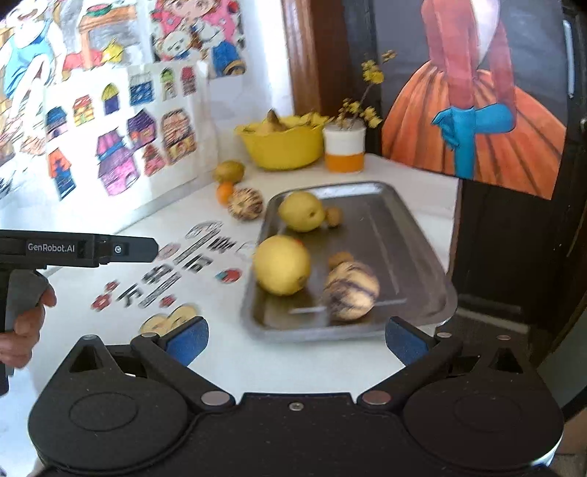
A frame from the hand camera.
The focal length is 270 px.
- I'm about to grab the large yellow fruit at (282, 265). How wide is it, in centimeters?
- 5.7 cm
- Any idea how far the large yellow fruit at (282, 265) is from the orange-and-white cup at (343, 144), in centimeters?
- 33.4 cm
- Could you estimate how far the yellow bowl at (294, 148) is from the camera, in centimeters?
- 51.8 cm
